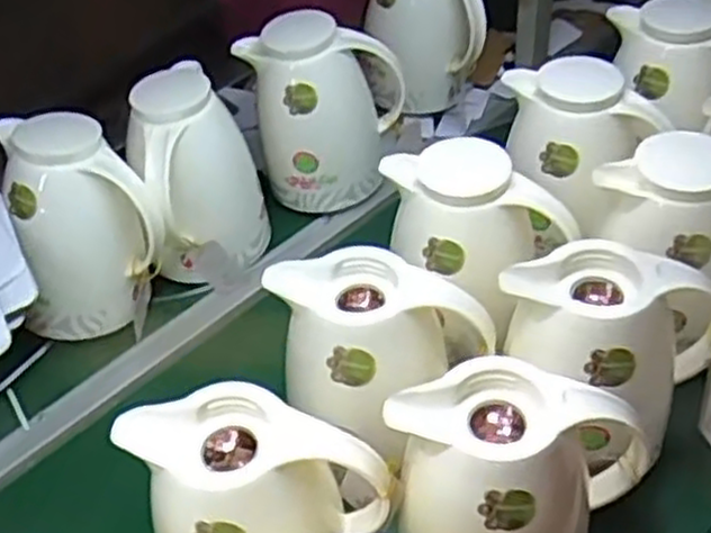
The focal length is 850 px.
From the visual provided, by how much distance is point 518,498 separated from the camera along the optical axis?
0.563 metres

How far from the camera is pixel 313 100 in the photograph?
989mm

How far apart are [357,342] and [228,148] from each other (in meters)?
0.365

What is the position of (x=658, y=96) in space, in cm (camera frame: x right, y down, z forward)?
(35.1, -19.7, 98.5)

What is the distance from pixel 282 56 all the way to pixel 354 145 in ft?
0.456

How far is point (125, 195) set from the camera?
838 mm

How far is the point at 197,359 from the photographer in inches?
37.71

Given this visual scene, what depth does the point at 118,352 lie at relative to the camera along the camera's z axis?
92.3cm

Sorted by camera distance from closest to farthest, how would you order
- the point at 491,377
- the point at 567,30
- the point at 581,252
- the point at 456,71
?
1. the point at 491,377
2. the point at 581,252
3. the point at 456,71
4. the point at 567,30

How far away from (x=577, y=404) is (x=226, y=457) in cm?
24.9

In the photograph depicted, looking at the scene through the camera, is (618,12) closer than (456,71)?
Yes

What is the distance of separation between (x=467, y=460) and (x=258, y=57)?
0.608 metres

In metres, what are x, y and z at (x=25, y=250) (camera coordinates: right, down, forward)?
(-0.331, -0.016, 0.843)

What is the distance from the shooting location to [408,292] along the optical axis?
684mm

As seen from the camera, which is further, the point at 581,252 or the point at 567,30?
the point at 567,30

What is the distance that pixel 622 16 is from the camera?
3.461 ft

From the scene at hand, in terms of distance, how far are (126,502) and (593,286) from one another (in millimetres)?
522

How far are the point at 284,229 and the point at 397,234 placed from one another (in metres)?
0.266

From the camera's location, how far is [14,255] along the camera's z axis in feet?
2.647

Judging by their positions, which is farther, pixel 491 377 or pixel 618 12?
pixel 618 12

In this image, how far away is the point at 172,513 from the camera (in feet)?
1.906

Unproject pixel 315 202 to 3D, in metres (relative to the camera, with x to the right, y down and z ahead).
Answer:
(-0.051, -0.081, 1.083)

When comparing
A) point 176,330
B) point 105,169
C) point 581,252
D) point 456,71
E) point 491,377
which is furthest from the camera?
point 456,71
